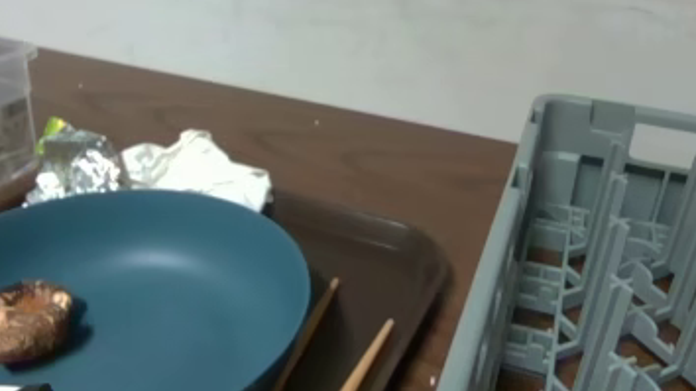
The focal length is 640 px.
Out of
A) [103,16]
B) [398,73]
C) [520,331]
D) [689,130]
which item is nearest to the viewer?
[520,331]

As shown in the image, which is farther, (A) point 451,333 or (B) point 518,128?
(B) point 518,128

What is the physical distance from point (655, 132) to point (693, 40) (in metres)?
0.137

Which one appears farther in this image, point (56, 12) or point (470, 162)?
point (56, 12)

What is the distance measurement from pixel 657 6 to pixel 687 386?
330 millimetres

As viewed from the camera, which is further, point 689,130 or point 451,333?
point 689,130

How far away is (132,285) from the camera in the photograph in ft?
1.268

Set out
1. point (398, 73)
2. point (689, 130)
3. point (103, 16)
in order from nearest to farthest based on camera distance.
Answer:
point (689, 130)
point (398, 73)
point (103, 16)

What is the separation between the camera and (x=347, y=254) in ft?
1.427

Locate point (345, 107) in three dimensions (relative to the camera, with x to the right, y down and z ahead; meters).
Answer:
(-0.001, -0.092, 0.674)

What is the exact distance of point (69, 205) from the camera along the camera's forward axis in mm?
387

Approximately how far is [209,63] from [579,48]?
1.289 ft

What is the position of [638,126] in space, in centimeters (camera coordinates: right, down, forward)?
(20.5, -4.8, 43.6)

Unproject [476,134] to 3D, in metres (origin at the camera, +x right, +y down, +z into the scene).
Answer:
(0.129, -0.060, 0.627)

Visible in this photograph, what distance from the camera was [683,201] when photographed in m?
0.418

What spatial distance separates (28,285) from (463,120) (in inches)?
16.24

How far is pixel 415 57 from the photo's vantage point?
619 mm

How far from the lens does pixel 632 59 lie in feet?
1.770

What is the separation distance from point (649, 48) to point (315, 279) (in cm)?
35.4

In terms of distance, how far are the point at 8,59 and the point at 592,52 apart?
1.519 feet

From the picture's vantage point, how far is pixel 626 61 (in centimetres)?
54.2

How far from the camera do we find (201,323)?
36.5cm

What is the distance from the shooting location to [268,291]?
0.358 meters
